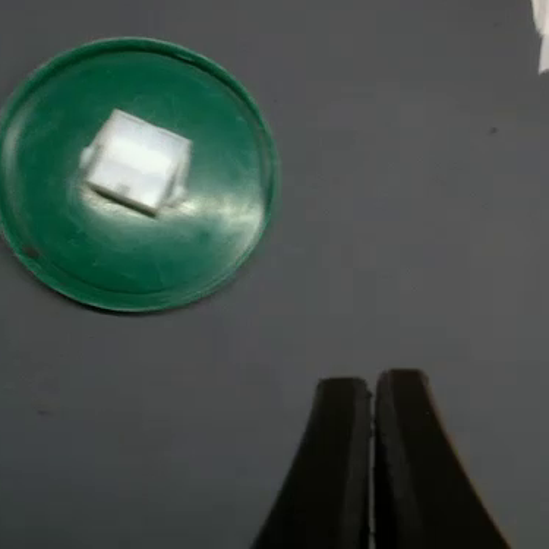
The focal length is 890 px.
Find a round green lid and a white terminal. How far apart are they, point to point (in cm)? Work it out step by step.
Round green lid: pixel (113, 252), depth ≈ 27.7 cm
White terminal: pixel (135, 161), depth ≈ 28.2 cm
Gap in the image plane ≈ 2.9 cm
Depth gap = 28.2 - 27.7 = 0.5 cm
Straight-line distance = sqrt(gap in the image plane^2 + depth gap^2) = sqrt(2.9^2 + 0.5^2) = 2.9 cm
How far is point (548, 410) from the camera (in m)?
0.294
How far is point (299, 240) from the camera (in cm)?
29.0
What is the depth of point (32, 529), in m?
0.263
